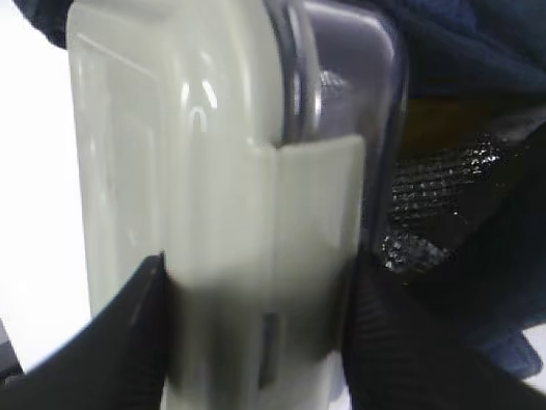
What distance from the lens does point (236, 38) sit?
0.266 feet

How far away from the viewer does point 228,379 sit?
0.335 feet

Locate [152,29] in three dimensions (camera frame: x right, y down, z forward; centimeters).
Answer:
(-2.3, -3.3, 9.5)

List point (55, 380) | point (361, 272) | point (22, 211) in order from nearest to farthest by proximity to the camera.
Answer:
1. point (55, 380)
2. point (361, 272)
3. point (22, 211)

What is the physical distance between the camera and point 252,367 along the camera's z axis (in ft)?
0.331

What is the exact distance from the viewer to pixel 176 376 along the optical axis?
10.8cm

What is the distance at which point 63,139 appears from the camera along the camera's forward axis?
0.362 metres

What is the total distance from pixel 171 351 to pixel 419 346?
5.1cm

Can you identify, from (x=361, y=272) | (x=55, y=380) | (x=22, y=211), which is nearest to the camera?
(x=55, y=380)

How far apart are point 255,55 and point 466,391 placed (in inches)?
2.25

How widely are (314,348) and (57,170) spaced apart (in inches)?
12.05

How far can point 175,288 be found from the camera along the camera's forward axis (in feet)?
0.339

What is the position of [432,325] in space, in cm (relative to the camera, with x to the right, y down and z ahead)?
(2.7, 2.0, 8.8)

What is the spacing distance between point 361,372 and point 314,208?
33 mm

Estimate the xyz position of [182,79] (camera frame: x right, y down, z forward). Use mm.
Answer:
(-16, -22, 87)

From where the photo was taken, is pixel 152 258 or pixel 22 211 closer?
pixel 152 258

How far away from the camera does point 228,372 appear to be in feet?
0.332

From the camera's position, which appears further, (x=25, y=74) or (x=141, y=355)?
(x=25, y=74)

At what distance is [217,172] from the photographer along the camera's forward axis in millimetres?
87

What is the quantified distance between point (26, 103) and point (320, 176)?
347mm

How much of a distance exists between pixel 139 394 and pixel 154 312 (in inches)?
0.60

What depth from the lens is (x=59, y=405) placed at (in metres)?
0.064
